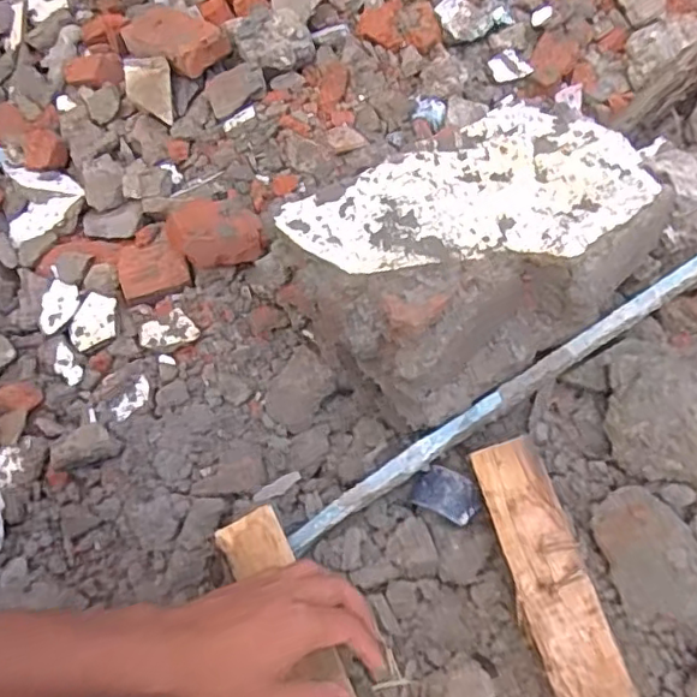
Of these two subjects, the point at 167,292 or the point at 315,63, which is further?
the point at 315,63

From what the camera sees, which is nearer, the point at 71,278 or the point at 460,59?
the point at 71,278

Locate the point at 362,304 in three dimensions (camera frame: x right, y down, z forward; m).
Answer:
(0.011, -0.044, 0.637)

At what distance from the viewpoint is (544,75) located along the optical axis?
911mm

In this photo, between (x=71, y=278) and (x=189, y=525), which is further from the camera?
(x=71, y=278)

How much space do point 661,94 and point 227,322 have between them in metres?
0.592

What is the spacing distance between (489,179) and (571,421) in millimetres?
249

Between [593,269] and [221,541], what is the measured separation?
0.401 meters

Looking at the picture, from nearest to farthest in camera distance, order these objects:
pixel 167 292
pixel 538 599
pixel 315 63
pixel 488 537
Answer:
pixel 538 599 → pixel 488 537 → pixel 167 292 → pixel 315 63

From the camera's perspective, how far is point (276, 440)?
0.710 m

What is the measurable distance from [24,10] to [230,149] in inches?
18.00

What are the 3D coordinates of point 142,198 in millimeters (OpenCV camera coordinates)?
(-262, -190, 821)

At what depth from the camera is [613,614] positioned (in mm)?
633

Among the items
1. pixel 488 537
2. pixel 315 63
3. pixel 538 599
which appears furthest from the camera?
pixel 315 63

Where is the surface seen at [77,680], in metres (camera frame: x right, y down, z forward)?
(-0.155, 0.183, 0.411)

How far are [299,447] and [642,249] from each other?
0.391 meters

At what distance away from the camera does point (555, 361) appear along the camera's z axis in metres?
0.692

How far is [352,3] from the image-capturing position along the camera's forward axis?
3.149 ft

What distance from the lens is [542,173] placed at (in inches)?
27.78

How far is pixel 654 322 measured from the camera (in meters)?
0.746

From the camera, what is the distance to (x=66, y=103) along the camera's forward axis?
2.994 ft

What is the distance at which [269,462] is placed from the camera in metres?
0.695

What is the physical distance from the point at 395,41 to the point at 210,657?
0.796m
